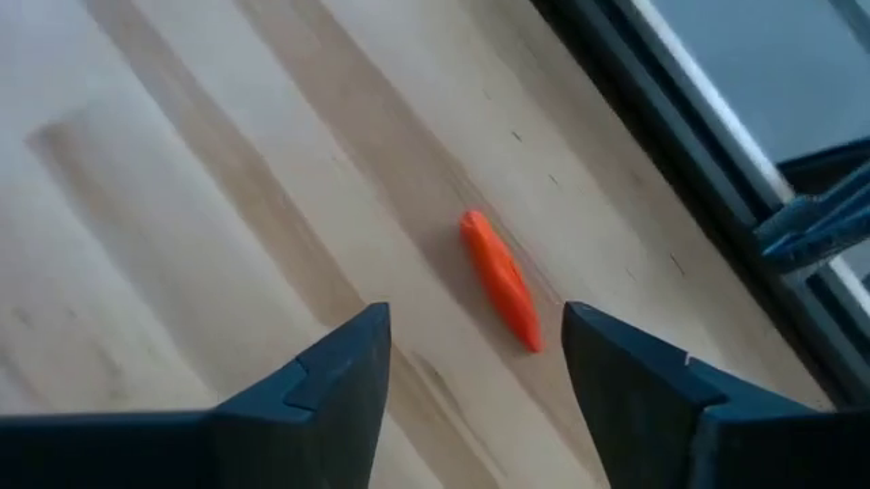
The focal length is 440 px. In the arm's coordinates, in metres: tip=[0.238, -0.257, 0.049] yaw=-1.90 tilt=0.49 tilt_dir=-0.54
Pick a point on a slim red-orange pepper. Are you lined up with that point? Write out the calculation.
Slim red-orange pepper: at (496, 269)
Where the gripper would land: (455, 313)
Error right in the image ≈ 0.014 m
Error up in the image ≈ 0.015 m
Image right, in the arm's axes = (cos(yaw), sin(yaw)) = (cos(-1.90), sin(-1.90)) = (-0.323, -0.946)
Image up, in the arm's axes = (-sin(yaw), cos(yaw)) = (0.946, -0.323)
Move = error right × image right + error up × image up = 0.014 × (-0.323, -0.946) + 0.015 × (0.946, -0.323) = (0.010, -0.018) m
New position = tip + move = (0.238, -0.257) + (0.010, -0.018) = (0.248, -0.275) m
Distance to move = √(0.010² + (-0.018)²) = 0.021 m
Lined up (within 0.02 m)? 0.021 ≥ 0.02, so no
